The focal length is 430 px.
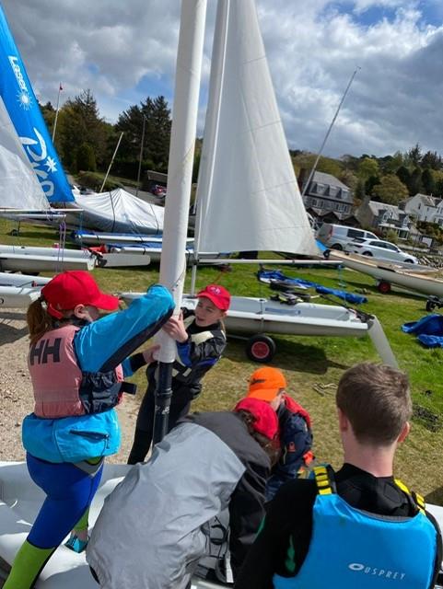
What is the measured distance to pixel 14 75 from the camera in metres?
5.38

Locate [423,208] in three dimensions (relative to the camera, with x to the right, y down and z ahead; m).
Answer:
(35.18, -15.02, 74.25)

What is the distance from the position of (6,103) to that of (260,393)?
5.11 metres

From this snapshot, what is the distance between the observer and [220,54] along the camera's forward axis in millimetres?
3859

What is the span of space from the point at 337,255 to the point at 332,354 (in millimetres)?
9620

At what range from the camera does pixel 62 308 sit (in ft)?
6.32

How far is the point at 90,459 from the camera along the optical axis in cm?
192

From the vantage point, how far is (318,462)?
13.9ft

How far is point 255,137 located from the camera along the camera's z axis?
14.7 ft

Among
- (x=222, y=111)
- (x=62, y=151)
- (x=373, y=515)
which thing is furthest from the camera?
(x=62, y=151)

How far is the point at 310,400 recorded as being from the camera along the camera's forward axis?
5602 mm

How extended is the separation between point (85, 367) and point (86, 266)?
8.18 meters

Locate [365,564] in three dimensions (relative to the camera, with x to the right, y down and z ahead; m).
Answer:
(0.37, 0.70, 1.10)

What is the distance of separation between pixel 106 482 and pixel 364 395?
2.08 meters

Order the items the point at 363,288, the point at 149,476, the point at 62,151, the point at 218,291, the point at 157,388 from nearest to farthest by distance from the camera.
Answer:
the point at 149,476
the point at 157,388
the point at 218,291
the point at 363,288
the point at 62,151

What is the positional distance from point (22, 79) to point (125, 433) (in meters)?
4.61

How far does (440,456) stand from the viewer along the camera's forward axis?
4.70 meters

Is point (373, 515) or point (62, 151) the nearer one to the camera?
point (373, 515)

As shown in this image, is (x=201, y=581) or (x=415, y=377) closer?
(x=201, y=581)

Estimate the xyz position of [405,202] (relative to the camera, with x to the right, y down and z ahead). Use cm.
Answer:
(3240, -1628, 7488)

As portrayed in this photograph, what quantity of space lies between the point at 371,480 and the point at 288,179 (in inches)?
163

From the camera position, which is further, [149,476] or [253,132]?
[253,132]

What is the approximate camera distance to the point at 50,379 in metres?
1.84
